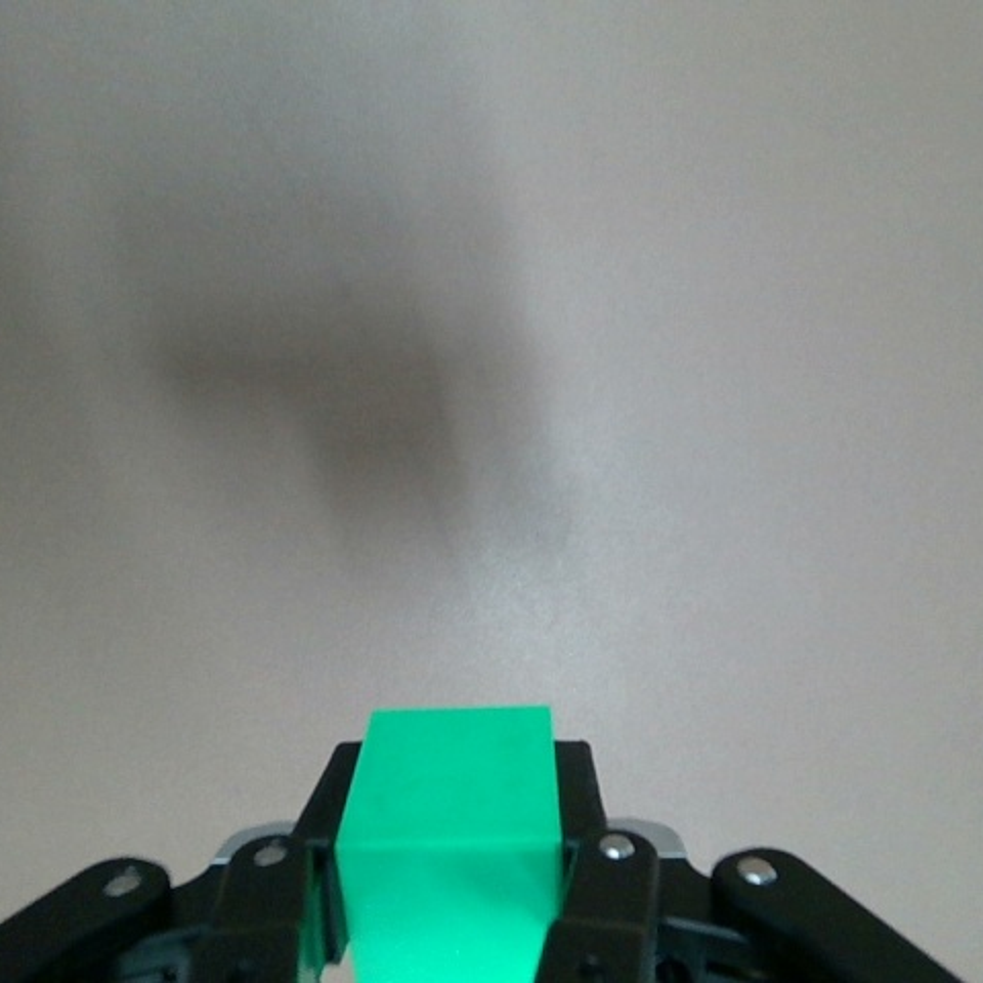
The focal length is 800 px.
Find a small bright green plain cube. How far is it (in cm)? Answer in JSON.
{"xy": [447, 848], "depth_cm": 11.5}
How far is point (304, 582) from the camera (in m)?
0.290
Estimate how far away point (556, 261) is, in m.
0.281
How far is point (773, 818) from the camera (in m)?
0.315
